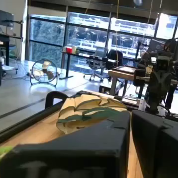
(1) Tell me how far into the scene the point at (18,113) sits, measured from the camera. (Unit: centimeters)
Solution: 248.4 centimeters
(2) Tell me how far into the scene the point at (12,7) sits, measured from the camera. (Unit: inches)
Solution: 182.1 inches
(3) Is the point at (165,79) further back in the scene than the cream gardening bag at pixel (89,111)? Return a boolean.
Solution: true
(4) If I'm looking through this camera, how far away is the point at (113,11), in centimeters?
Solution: 447.1 centimeters
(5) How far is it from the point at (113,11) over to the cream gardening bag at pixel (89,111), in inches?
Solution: 183.9 inches
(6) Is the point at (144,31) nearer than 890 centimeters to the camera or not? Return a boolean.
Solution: true
